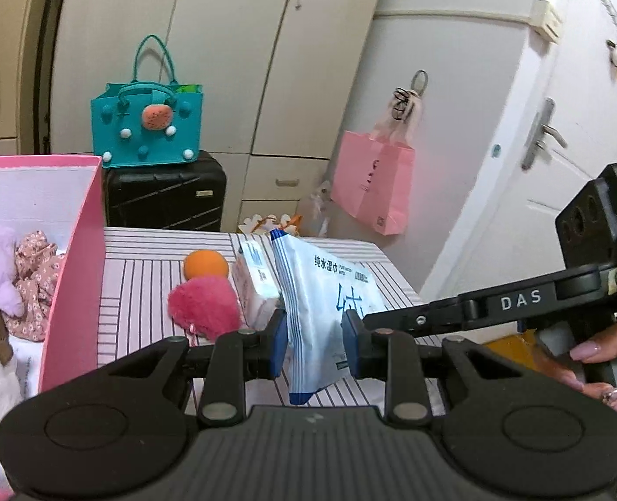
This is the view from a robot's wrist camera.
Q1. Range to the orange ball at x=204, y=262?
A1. It's about 0.296m away.

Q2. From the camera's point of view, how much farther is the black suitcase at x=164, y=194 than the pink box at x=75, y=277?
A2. Looks like 0.645m.

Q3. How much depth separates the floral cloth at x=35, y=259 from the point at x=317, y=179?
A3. 1.101m, approximately.

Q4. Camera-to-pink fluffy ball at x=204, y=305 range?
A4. Looks like 0.253m.

